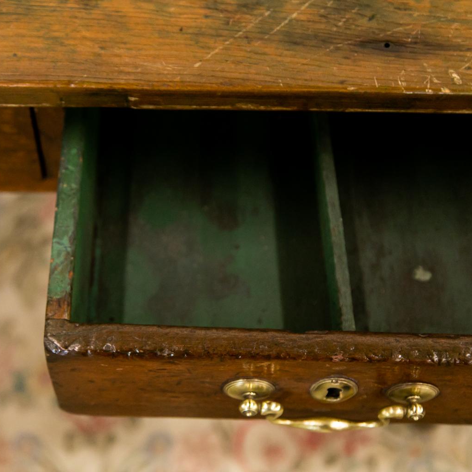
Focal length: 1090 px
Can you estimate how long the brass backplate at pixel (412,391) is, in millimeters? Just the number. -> 32
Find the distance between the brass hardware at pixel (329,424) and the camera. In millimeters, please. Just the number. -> 696
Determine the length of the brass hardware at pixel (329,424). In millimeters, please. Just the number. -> 130
